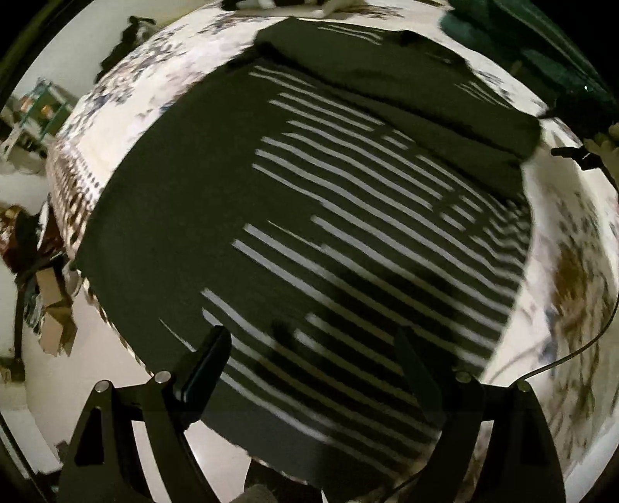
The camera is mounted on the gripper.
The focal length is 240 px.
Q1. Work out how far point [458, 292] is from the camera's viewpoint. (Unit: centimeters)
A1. Looks like 16.7 cm.

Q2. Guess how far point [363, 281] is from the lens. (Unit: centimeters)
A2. I'd say 17.3 cm.

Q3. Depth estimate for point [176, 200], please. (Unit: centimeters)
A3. 19.1 cm.

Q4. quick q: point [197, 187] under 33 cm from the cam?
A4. Yes

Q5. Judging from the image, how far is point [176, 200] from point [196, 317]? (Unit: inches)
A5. 4.3 in

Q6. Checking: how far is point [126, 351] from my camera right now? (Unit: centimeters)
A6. Roughly 17.9 cm from the viewpoint.

